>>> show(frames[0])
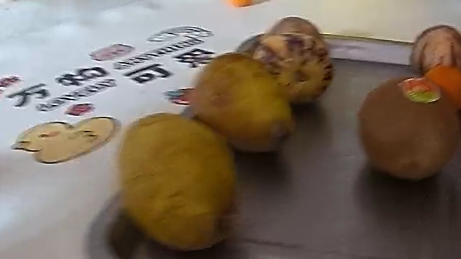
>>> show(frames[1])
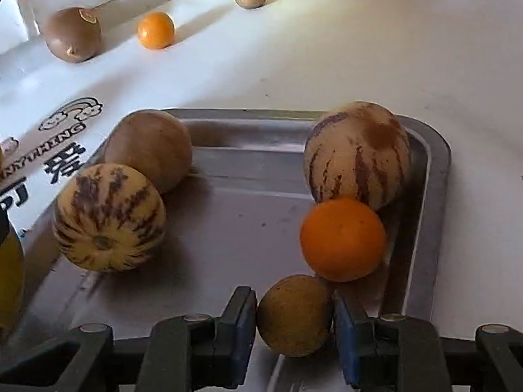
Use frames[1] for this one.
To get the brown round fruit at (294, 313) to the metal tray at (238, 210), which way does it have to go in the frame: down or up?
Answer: Up.
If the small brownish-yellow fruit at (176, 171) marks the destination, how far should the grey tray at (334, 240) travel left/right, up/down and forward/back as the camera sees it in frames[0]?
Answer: Left 7.4 cm; up 3.1 cm; back 2.2 cm.
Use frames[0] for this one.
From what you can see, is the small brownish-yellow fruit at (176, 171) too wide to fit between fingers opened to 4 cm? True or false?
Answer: True.
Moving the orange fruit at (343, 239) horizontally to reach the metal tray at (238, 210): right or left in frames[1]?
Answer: Left.
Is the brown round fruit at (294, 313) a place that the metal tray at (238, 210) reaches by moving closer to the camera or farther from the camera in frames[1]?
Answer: Closer.
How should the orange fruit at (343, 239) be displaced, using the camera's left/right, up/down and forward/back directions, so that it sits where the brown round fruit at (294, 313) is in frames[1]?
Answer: Left 1.8 cm; down 1.7 cm; back 4.2 cm.
